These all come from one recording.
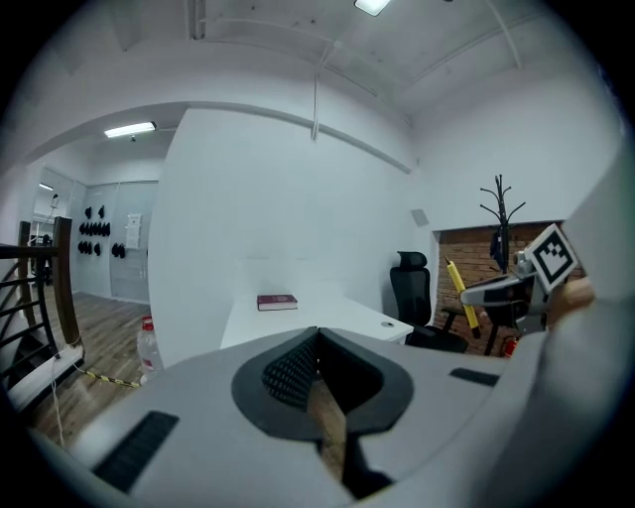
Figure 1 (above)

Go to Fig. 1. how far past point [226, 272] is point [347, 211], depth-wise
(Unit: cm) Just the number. 35
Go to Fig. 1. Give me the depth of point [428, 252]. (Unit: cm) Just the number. 149
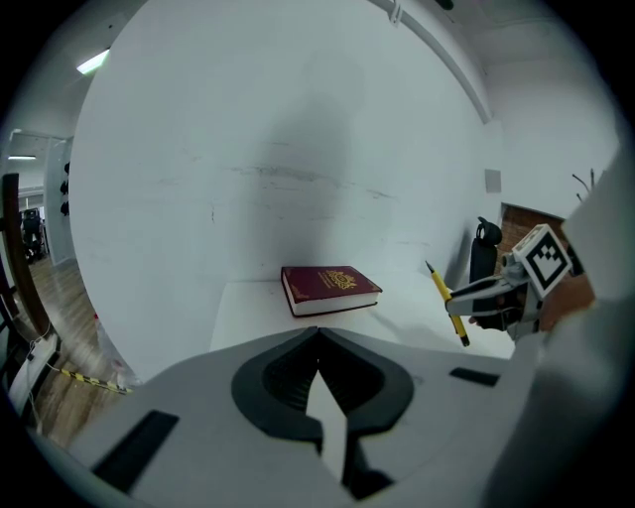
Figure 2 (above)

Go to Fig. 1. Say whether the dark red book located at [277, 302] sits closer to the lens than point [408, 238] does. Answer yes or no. yes
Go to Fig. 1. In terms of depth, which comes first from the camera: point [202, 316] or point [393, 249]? point [202, 316]
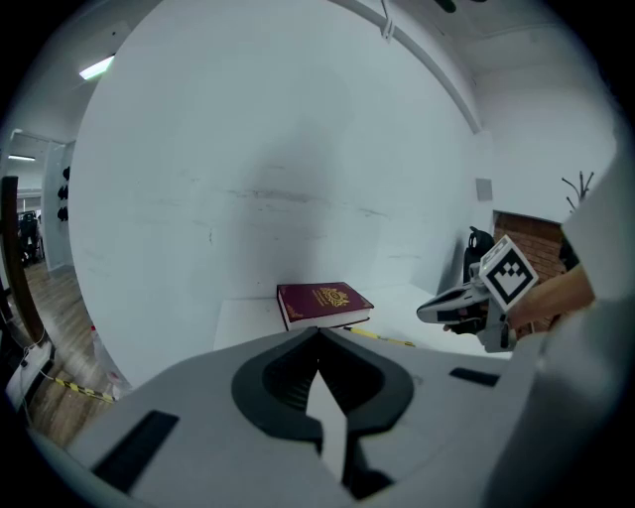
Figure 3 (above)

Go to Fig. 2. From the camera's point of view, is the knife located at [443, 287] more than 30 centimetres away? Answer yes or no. no
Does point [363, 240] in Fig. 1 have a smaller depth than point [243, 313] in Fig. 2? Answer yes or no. no
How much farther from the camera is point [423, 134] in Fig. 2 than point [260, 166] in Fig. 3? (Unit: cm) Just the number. 11
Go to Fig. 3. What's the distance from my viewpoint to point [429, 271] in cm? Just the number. 76
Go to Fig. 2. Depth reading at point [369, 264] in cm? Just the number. 52
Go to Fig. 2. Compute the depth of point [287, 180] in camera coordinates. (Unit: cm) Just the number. 34
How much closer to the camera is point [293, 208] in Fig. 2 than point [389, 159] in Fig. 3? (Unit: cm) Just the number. 9
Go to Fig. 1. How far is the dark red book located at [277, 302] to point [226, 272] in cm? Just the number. 36
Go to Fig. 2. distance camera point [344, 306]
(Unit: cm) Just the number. 33
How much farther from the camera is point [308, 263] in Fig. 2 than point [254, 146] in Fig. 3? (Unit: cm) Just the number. 13
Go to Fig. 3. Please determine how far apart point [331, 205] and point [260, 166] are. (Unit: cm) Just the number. 22
